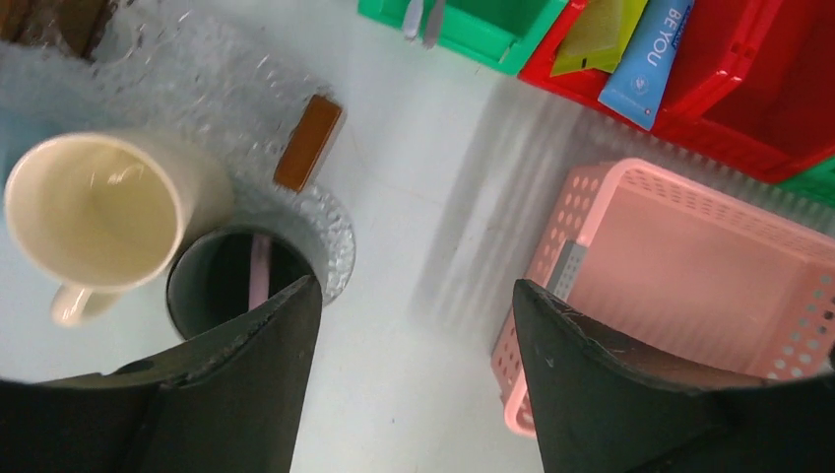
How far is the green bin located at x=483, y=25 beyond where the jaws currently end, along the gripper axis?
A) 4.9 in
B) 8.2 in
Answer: B
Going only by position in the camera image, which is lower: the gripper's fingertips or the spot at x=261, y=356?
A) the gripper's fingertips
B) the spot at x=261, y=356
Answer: B
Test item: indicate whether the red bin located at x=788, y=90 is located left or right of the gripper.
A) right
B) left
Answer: A
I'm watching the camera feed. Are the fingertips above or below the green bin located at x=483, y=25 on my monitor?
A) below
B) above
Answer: A
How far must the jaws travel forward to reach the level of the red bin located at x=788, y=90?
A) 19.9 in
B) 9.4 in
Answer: B
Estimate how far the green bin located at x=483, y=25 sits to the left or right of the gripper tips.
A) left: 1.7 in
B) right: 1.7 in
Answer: B
